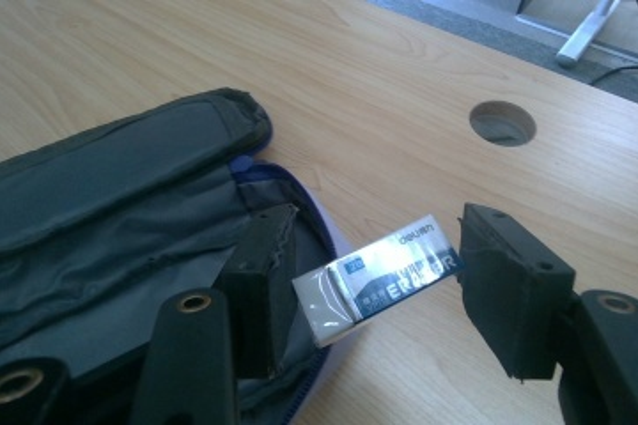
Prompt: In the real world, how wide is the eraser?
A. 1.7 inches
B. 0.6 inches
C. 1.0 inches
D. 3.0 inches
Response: B.

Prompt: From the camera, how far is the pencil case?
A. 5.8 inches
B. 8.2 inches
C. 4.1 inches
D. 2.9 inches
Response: B.

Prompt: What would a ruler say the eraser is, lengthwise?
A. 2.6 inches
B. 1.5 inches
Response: B.

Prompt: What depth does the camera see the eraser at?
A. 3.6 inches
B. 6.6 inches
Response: A.

